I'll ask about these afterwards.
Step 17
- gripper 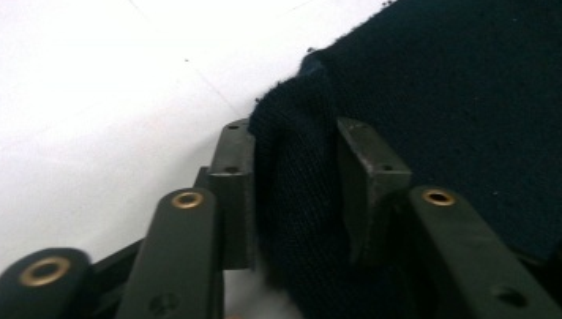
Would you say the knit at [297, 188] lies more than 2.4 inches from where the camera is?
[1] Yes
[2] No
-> [1] Yes
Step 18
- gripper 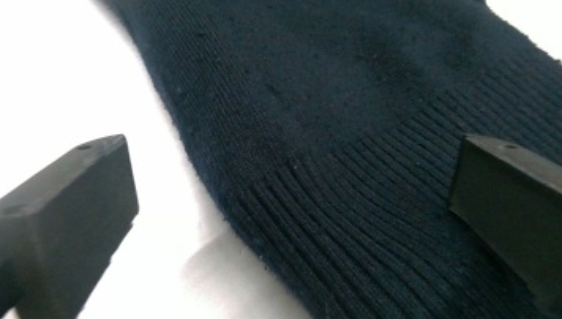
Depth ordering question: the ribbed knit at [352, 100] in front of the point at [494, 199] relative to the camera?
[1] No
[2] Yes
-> [1] No
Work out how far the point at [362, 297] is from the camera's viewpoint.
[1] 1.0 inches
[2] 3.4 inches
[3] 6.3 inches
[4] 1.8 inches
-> [2] 3.4 inches
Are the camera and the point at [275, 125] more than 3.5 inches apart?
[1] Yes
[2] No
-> [1] Yes
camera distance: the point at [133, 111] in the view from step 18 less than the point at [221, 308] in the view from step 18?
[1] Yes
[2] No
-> [2] No
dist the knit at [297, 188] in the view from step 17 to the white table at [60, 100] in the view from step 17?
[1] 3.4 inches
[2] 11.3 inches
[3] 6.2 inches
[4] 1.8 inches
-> [1] 3.4 inches
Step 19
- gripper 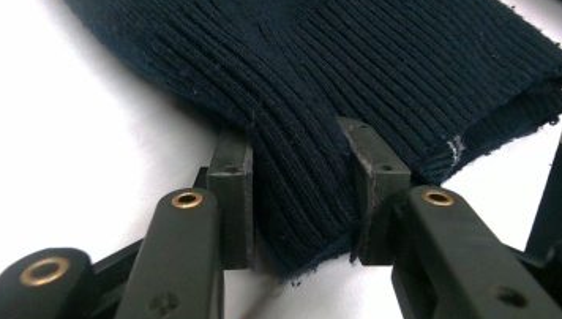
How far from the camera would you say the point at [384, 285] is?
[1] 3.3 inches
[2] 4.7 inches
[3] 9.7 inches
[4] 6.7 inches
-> [2] 4.7 inches
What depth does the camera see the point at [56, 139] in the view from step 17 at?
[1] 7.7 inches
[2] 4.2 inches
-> [2] 4.2 inches
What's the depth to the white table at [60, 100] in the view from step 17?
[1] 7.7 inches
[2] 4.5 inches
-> [2] 4.5 inches
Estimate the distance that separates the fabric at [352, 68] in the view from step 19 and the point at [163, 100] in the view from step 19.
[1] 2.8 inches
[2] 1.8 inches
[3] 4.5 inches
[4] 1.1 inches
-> [1] 2.8 inches
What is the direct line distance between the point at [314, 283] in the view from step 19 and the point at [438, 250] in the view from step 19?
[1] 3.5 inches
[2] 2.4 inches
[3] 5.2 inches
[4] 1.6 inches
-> [2] 2.4 inches
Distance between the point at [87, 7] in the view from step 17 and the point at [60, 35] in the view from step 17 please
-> 0.7 inches.
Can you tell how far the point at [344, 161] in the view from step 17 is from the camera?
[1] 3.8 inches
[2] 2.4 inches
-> [1] 3.8 inches
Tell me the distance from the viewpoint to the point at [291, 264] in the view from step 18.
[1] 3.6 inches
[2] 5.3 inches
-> [1] 3.6 inches
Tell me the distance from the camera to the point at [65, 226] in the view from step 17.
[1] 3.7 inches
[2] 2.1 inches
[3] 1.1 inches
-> [1] 3.7 inches
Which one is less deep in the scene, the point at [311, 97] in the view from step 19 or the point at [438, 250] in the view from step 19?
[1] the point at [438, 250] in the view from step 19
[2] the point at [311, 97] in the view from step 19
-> [1] the point at [438, 250] in the view from step 19
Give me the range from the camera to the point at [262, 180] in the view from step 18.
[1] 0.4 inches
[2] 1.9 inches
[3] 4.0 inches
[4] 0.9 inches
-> [3] 4.0 inches
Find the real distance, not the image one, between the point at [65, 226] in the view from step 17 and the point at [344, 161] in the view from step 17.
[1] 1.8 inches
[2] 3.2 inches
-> [2] 3.2 inches
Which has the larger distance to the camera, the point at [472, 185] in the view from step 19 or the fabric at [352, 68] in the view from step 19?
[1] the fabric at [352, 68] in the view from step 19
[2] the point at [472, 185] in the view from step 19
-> [2] the point at [472, 185] in the view from step 19
